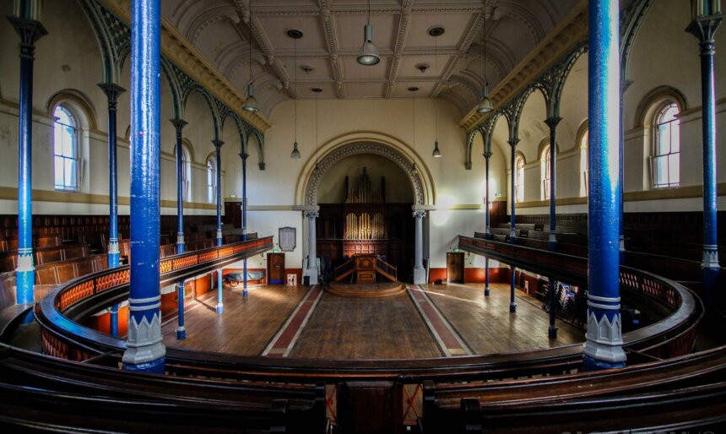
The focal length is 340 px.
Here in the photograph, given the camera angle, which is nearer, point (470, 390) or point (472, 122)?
point (470, 390)

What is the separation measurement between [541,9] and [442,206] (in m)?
10.5

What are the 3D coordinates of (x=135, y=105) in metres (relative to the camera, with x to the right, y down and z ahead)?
(-2.05, -1.00, 3.08)

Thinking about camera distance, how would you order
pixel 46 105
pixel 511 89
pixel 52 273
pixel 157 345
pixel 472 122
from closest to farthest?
1. pixel 157 345
2. pixel 52 273
3. pixel 46 105
4. pixel 511 89
5. pixel 472 122

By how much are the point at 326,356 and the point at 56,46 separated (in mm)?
11142

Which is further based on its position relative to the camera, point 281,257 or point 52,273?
point 281,257

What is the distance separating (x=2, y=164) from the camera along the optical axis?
8.28m

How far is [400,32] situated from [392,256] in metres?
12.6

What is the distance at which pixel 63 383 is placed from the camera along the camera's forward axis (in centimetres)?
212

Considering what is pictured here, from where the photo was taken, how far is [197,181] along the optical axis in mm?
17469

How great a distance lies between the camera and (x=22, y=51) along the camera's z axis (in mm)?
5797

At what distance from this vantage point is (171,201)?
49.9 feet

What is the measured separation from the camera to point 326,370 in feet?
9.21

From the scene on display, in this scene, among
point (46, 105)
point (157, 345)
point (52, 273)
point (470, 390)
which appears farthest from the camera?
point (46, 105)

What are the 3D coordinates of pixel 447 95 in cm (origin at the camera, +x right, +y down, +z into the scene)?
(451, -643, 1819)

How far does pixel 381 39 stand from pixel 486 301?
11.7 metres

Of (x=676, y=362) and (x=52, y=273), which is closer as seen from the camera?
(x=676, y=362)

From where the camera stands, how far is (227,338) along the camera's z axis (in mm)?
10805

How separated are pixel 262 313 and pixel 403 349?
6353mm

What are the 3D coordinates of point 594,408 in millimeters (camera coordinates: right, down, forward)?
(1205, 994, 1780)

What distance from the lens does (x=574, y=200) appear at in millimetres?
13578

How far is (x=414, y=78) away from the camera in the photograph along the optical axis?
16.1 meters

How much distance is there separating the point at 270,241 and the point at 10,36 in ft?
39.3
